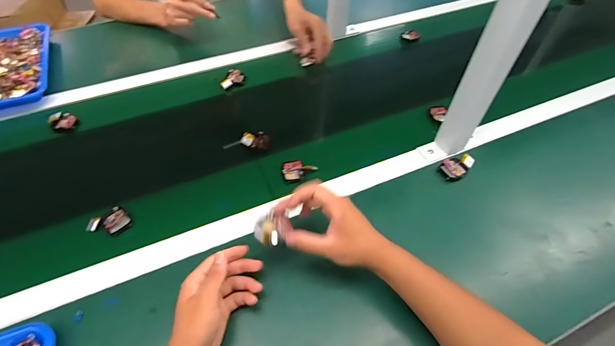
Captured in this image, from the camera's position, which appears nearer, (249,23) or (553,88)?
(249,23)

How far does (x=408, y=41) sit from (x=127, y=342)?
0.823m

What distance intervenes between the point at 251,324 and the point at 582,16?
1.296m

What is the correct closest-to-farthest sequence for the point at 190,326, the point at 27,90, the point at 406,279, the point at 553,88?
1. the point at 190,326
2. the point at 406,279
3. the point at 27,90
4. the point at 553,88

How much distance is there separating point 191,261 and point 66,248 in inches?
12.71

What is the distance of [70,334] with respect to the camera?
409 millimetres

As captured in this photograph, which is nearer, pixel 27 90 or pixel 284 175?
pixel 284 175

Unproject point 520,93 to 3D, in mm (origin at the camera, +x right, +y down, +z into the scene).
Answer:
(808, -303, 1311)

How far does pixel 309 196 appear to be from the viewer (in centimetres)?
41.8

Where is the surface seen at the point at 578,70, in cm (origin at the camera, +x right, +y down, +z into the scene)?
(85.0, -32.1, 108.9)

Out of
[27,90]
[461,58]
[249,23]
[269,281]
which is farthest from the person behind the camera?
[249,23]

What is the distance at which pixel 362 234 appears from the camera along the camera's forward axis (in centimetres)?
40.6

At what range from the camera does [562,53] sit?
117.7 centimetres

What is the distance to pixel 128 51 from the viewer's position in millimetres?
808

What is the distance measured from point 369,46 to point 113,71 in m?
0.638

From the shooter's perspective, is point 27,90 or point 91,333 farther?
point 27,90

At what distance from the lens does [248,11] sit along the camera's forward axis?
101.3cm

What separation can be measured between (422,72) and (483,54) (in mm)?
172

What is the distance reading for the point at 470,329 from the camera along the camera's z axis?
375mm

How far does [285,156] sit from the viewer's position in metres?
0.894

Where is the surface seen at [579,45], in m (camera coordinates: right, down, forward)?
(0.878, -0.411, 1.122)

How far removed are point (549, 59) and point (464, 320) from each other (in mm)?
1220

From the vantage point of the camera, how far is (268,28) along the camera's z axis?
1052mm
